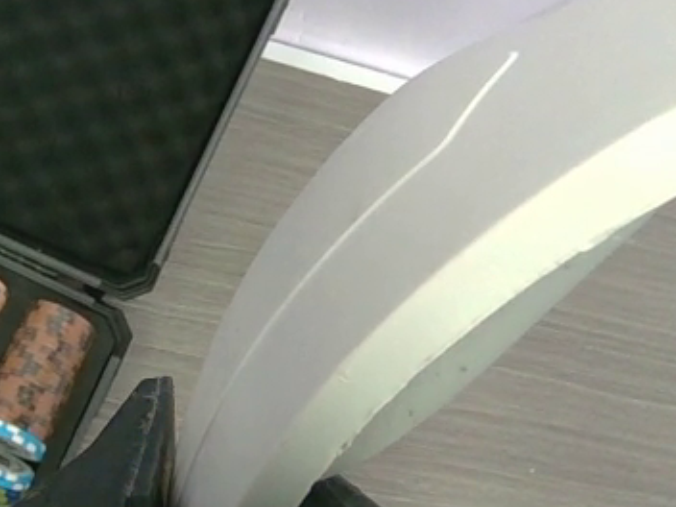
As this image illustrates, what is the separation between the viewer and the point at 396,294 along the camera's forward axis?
0.07m

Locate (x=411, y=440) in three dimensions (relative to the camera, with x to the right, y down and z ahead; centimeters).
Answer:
(4.6, 12.1, 54.0)

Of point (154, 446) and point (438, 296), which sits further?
point (154, 446)

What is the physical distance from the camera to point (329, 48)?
644 millimetres

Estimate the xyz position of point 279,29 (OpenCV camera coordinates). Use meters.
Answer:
(-0.046, -0.166, 0.633)

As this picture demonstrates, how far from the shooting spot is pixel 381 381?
76mm

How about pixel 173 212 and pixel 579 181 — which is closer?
pixel 579 181

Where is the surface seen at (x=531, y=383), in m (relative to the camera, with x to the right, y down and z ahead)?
(0.130, 0.090, 0.593)

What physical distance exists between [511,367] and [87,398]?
0.30 m

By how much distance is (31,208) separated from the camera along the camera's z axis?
1.456ft

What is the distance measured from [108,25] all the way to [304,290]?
38.9cm

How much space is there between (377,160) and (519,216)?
2.3 cm

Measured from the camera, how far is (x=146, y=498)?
0.09m

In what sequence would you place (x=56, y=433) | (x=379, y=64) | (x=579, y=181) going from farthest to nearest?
1. (x=379, y=64)
2. (x=56, y=433)
3. (x=579, y=181)

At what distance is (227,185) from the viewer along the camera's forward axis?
0.56 meters

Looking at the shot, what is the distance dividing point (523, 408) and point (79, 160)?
0.34m

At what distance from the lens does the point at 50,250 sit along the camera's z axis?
0.44 m

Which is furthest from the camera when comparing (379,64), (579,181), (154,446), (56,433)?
(379,64)

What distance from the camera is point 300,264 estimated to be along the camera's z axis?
89 mm

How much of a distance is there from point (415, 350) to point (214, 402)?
27mm

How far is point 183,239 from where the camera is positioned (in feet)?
1.76

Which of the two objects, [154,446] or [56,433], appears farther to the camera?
[56,433]

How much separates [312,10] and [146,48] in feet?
0.69
